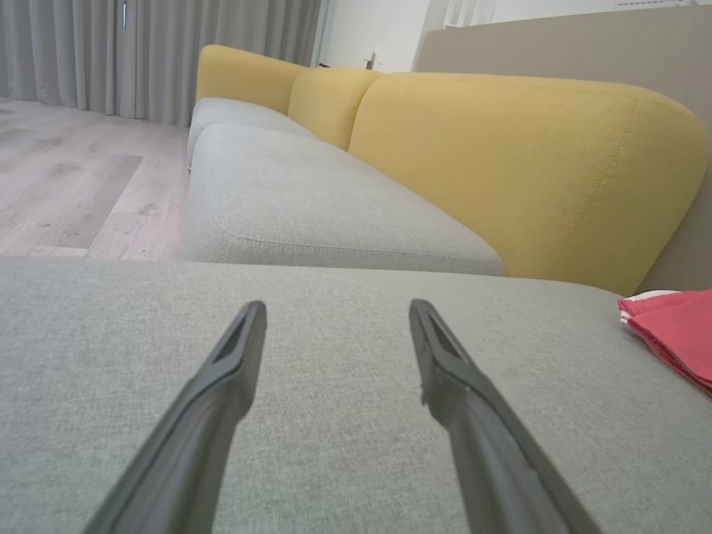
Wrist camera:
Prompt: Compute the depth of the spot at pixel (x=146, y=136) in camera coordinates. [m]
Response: 2.406m

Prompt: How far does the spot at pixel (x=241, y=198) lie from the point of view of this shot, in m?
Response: 0.574m

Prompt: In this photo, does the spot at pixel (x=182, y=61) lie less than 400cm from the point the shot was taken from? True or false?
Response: true

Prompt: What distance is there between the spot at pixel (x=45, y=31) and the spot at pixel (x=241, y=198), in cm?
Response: 328.5cm

